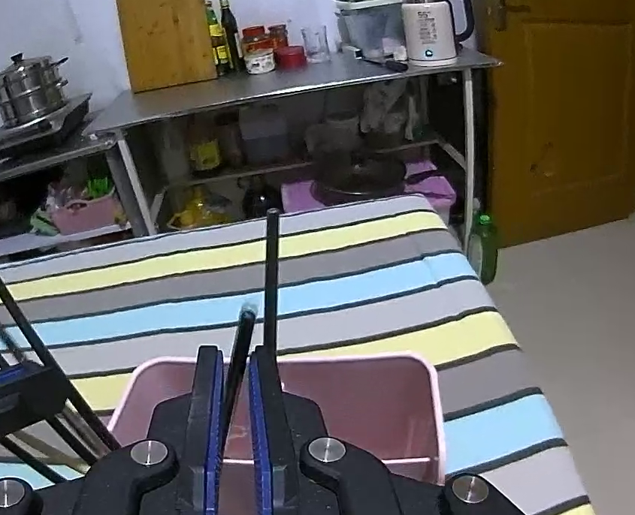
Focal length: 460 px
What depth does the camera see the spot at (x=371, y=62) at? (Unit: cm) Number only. 127.1
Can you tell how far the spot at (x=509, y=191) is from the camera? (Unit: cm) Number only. 149.4
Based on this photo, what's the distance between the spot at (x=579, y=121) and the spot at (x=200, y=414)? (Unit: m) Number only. 1.703
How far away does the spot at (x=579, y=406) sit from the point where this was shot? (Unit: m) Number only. 1.052
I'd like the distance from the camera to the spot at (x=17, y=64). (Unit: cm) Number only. 109.2
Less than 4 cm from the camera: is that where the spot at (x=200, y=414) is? No.
